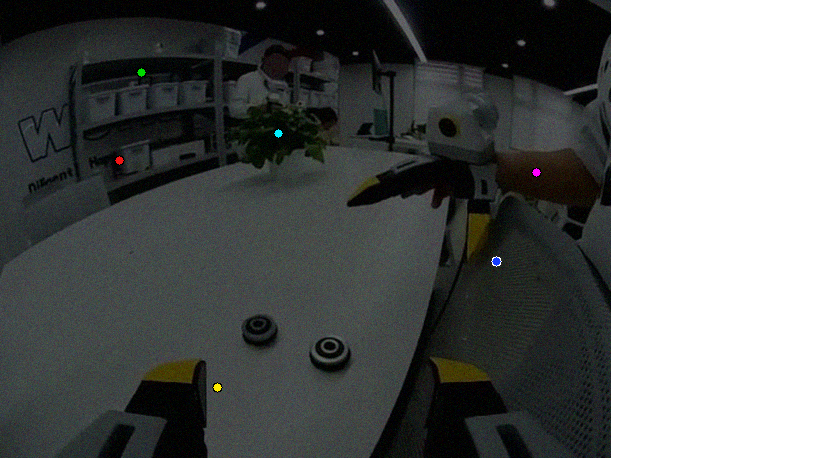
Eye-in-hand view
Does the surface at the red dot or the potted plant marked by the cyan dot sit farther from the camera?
Comparing the potted plant marked by the cyan dot and the surface at the red dot, the more distant object is the surface at the red dot.
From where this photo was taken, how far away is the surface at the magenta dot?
The image puts the surface at the magenta dot at a depth of 22.6 centimeters.
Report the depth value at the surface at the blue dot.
The surface at the blue dot is at a depth of 24.9 centimeters.
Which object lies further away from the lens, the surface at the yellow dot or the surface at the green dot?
Of the surface at the yellow dot and the surface at the green dot, the more distant from the viewpoint is the surface at the green dot.
